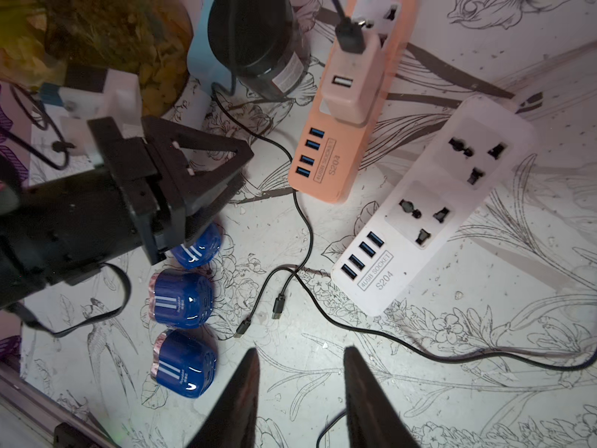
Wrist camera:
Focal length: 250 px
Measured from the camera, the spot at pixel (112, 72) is 7.8 in away.
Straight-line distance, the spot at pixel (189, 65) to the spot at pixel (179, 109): 1.8 in.
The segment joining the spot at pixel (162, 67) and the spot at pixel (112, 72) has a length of 3.0 in.
